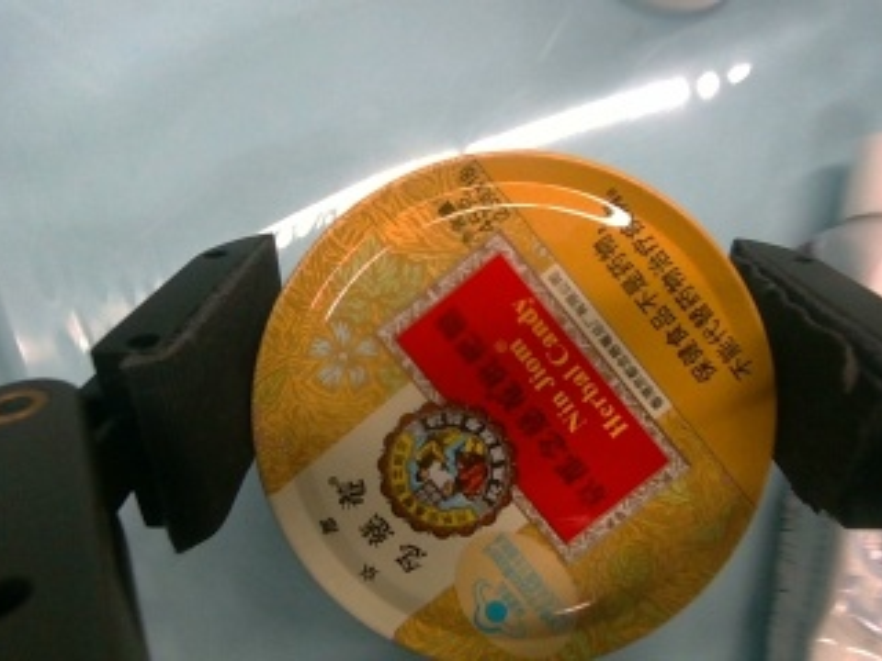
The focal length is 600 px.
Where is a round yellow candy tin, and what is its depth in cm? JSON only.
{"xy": [514, 395], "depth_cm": 7.2}
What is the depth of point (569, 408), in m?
0.072
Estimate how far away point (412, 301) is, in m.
0.072
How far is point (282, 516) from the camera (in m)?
0.073
